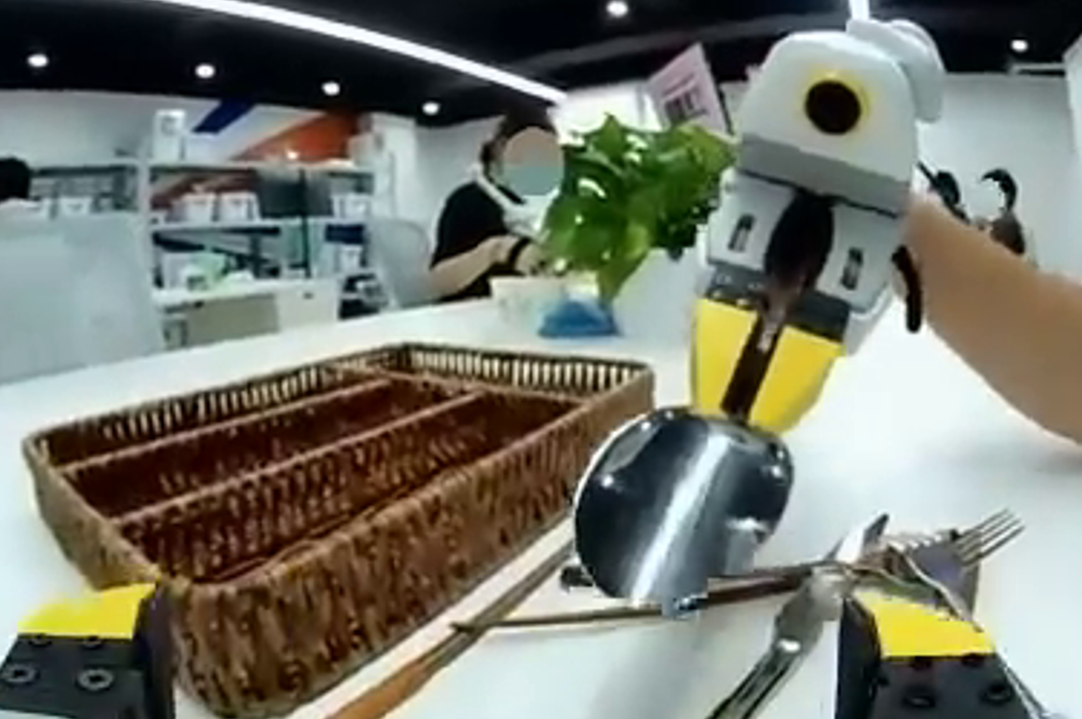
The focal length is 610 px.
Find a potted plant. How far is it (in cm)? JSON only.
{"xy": [640, 188], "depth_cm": 74.9}
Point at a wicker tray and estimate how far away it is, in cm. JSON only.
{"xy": [320, 504], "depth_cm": 27.5}
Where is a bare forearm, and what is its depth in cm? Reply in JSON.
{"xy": [985, 312], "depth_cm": 25.2}
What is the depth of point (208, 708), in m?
0.146
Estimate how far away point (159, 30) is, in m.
3.485
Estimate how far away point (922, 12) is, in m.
3.241
